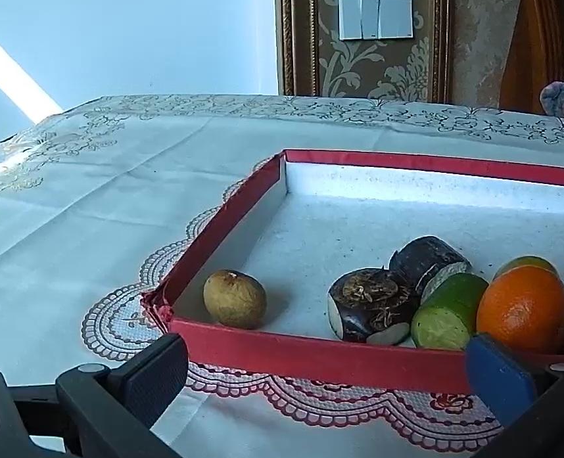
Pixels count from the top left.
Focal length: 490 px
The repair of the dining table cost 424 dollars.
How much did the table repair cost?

The table repair cost 424 dollars.

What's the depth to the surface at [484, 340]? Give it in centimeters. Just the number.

11.7

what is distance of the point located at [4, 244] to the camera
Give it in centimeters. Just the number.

32.8

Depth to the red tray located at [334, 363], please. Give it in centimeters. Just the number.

18.9

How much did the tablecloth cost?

Can't tell from the photo.

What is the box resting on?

A table covered with a cloth.

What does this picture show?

A shallow red and white box holding several fruits and vegetables sits on a table with a decorative white tablecloth, with dark gripper fingers in the foreground.

